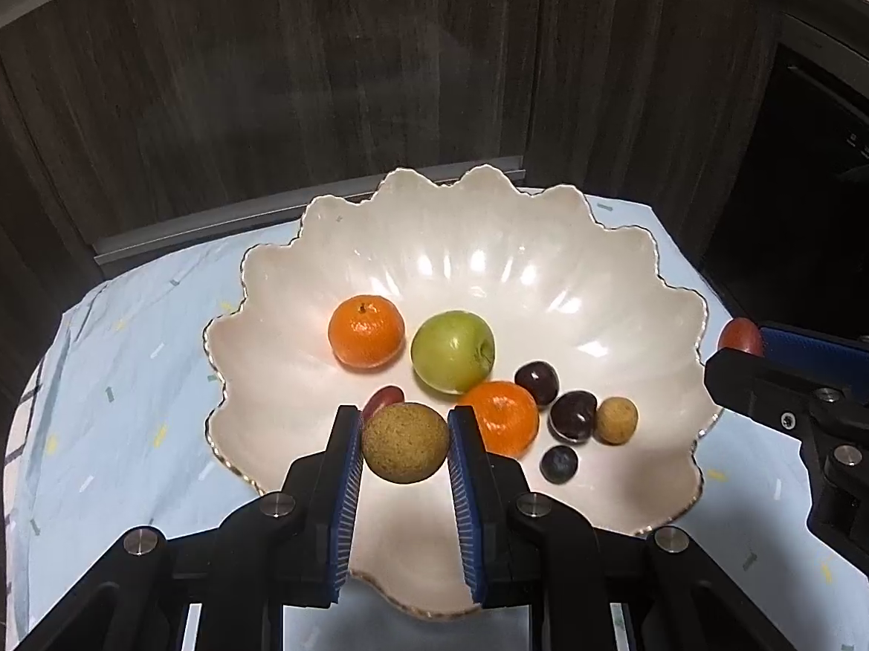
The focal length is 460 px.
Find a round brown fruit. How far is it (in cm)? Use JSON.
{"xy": [403, 441], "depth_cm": 10.8}
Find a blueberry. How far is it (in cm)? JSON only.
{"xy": [558, 464], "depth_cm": 23.0}
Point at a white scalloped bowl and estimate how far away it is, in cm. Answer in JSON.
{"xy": [602, 274], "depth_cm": 29.6}
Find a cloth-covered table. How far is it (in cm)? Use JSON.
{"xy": [111, 393], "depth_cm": 28.5}
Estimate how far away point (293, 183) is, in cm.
52.4
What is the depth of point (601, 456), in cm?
23.7
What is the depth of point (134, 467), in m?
0.25
